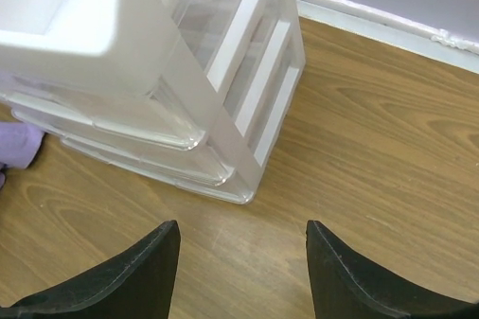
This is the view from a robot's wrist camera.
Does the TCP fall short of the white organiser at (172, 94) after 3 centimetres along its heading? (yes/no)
yes
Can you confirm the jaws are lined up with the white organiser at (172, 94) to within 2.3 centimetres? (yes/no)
no
